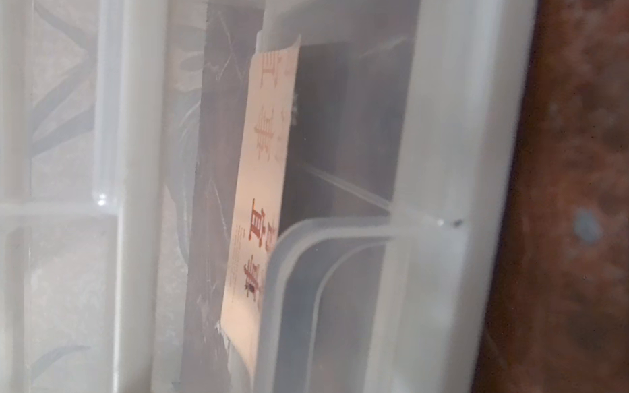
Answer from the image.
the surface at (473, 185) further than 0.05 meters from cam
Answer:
yes
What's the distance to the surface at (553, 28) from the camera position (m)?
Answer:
0.095 meters from the camera.
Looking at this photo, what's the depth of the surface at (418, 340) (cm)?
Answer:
The surface at (418, 340) sits about 11.2 centimeters away.
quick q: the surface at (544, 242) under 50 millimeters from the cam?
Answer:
no
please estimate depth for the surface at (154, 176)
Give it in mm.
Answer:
Roughly 70 millimeters from the viewpoint.
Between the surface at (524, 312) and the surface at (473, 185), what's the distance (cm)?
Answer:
It's about 2.4 centimeters.
